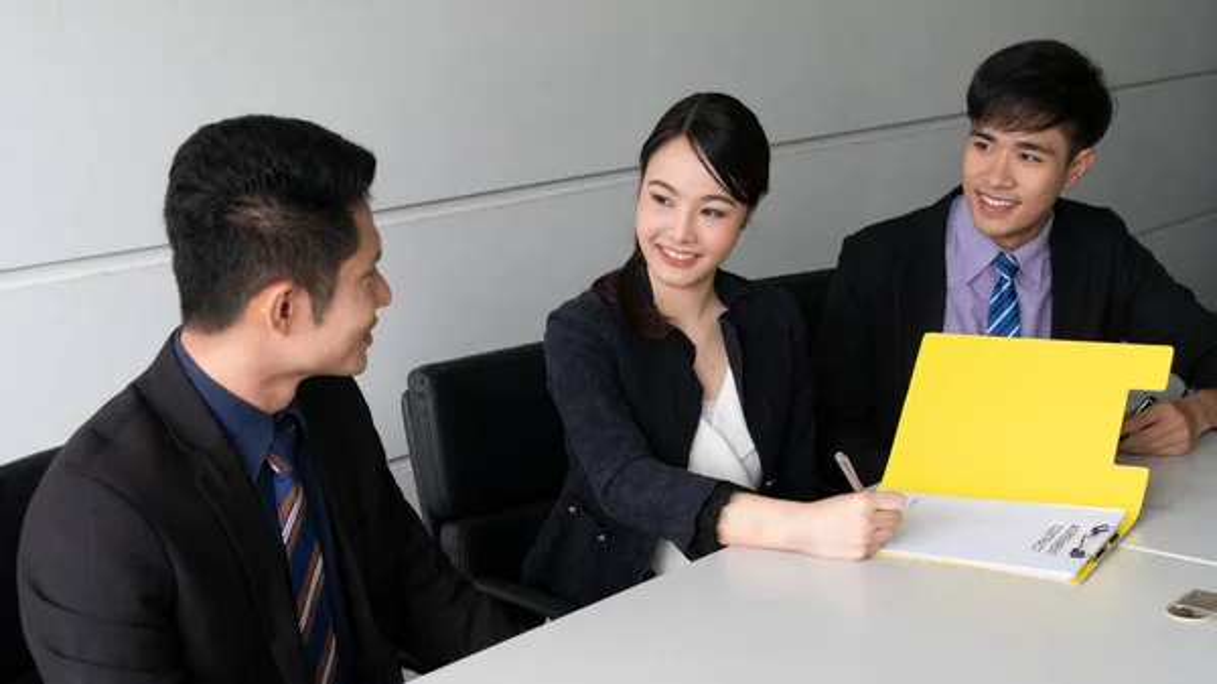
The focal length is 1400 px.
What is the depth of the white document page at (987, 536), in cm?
178.3
